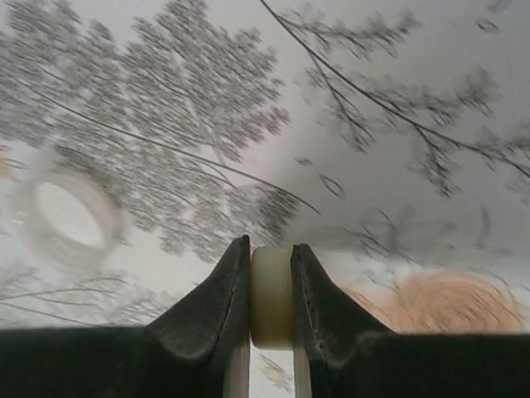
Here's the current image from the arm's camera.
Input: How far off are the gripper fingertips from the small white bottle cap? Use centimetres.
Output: 2.1
